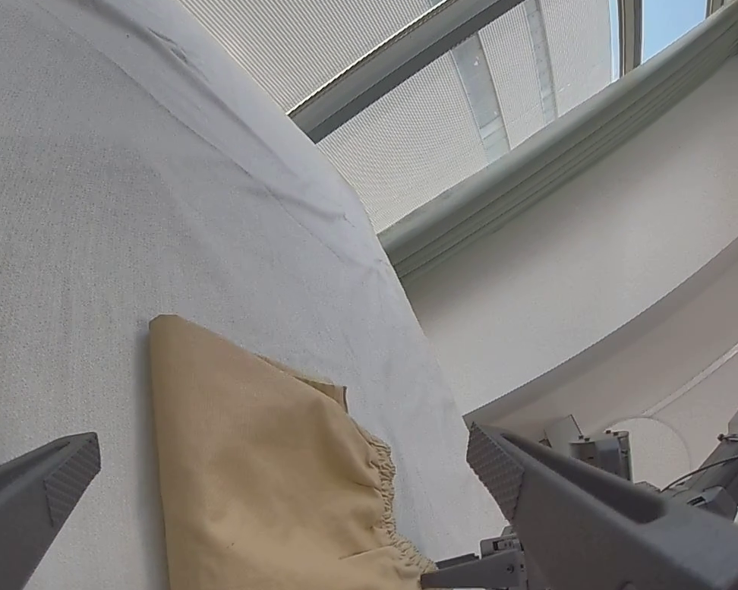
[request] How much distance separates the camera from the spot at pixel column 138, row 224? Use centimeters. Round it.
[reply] 25 cm
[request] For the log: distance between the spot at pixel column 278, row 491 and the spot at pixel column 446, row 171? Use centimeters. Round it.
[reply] 175 cm
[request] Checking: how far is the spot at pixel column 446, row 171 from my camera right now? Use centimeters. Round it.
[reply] 178 cm
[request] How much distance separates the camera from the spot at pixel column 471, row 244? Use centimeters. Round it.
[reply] 209 cm
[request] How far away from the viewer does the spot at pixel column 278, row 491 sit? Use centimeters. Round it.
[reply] 22 cm
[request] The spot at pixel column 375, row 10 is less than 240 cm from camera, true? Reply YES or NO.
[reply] YES
